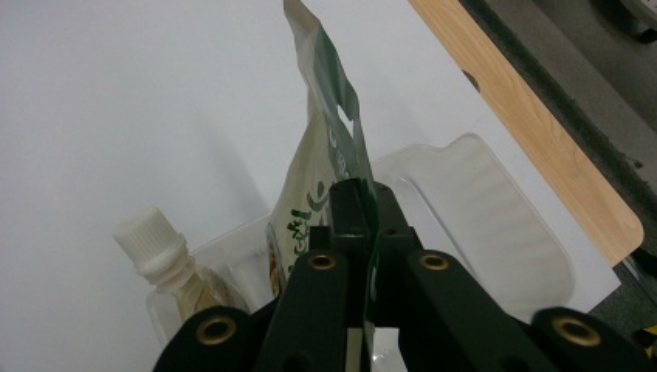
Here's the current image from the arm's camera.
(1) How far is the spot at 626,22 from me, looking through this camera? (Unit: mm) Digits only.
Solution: 1393
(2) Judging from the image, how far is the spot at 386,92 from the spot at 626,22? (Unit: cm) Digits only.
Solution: 167.6
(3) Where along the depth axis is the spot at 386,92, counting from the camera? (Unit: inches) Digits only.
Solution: 13.9
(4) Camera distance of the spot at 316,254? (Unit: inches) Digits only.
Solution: 3.0
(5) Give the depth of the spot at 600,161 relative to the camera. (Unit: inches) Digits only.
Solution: 44.6
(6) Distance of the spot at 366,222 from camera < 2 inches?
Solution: No.
